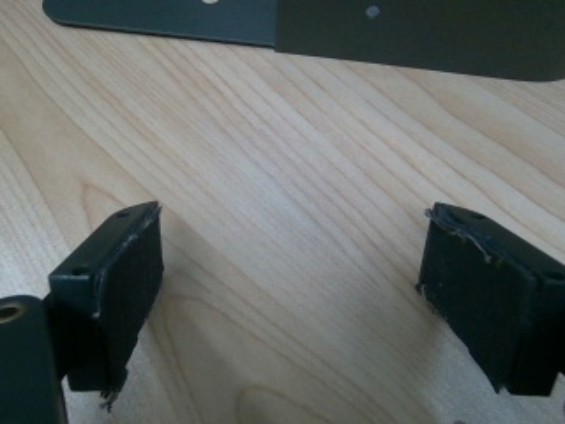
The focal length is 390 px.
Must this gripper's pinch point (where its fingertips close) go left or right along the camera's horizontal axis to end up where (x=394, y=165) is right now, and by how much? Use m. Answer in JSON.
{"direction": "right", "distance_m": 0.035}

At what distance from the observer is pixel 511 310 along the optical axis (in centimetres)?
6.7

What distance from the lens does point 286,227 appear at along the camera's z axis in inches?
4.44

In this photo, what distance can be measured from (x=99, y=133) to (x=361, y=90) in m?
0.093

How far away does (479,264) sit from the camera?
74 mm

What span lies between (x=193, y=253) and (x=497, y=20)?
126 mm

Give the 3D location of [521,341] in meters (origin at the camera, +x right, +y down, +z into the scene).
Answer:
(0.038, 0.021, 0.065)

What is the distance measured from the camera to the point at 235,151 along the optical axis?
0.125 metres

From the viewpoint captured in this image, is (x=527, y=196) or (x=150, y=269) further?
(x=527, y=196)

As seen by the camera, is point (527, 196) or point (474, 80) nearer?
point (527, 196)

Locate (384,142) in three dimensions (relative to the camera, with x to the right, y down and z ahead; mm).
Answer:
(33, -23, 130)

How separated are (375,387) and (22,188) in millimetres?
116

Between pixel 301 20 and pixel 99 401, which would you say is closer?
pixel 99 401

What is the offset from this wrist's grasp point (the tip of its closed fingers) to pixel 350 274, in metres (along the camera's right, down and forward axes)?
(0.018, 0.011, -0.006)

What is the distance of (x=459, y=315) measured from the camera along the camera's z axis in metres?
0.080

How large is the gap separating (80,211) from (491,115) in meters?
0.140

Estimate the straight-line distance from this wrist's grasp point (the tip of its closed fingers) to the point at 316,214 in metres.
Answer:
0.012

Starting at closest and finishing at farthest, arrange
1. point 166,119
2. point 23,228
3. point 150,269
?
point 150,269, point 23,228, point 166,119

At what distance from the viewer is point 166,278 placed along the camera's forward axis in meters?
0.103

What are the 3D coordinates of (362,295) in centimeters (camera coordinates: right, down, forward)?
(2.1, 2.2, 10.4)

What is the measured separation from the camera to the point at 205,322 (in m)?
0.098

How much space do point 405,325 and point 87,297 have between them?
0.077 metres

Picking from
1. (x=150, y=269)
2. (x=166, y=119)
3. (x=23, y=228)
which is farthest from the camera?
(x=166, y=119)

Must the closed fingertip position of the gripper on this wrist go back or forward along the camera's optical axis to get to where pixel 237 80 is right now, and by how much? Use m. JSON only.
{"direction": "forward", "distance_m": 0.028}

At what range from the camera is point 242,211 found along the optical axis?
115 millimetres

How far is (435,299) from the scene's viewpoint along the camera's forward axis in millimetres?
95
